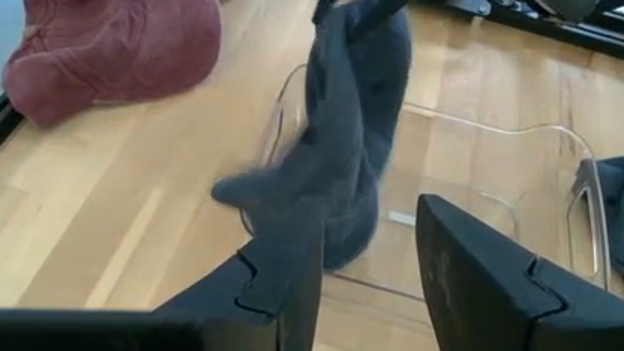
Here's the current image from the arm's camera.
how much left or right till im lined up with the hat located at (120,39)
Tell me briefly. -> I'd say 20.7 centimetres left.
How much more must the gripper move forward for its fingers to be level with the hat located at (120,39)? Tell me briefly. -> Around 37.2 centimetres forward.
